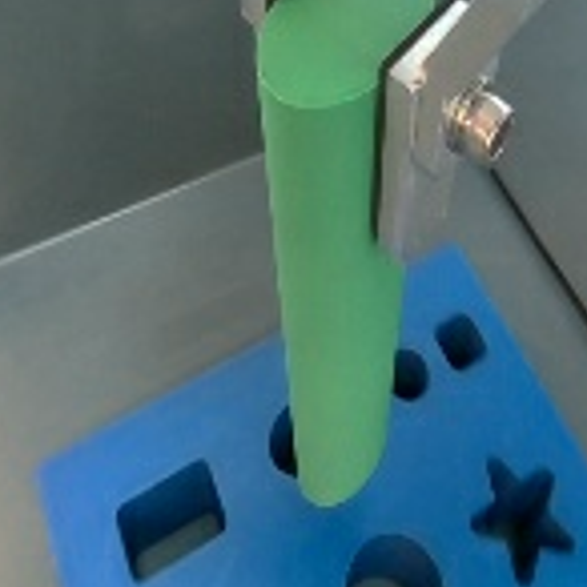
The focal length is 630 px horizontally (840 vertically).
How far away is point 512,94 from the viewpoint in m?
0.425

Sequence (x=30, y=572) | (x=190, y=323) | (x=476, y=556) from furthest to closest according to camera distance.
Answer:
(x=190, y=323) > (x=30, y=572) > (x=476, y=556)

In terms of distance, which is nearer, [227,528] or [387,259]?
[387,259]

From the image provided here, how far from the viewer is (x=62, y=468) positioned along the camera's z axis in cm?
28.2

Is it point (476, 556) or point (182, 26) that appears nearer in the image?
point (476, 556)

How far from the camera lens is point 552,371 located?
14.51 inches

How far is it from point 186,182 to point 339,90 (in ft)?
1.071

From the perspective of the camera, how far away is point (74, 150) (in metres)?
0.384

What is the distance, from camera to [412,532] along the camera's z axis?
0.898ft

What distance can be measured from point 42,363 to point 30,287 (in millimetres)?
43

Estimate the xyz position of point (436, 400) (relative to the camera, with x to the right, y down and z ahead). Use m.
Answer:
(0.070, 0.039, 0.303)

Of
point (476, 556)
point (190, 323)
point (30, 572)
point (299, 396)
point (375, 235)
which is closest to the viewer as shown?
point (375, 235)

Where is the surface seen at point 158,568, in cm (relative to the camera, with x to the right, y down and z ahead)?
(-6.7, 10.3, 31.3)

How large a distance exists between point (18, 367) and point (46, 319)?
0.089 feet

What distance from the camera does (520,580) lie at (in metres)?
0.282

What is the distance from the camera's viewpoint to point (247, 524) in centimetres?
27.3

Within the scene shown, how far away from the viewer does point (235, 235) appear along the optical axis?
407 mm

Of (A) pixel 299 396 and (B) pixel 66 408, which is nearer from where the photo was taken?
(A) pixel 299 396

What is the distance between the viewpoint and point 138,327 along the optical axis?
0.374 m

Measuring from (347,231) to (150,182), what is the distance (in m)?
0.306

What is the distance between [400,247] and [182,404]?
0.190 m

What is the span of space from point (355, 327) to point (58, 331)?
0.267 m

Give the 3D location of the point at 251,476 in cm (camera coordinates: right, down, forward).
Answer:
(-1.9, 6.2, 28.3)
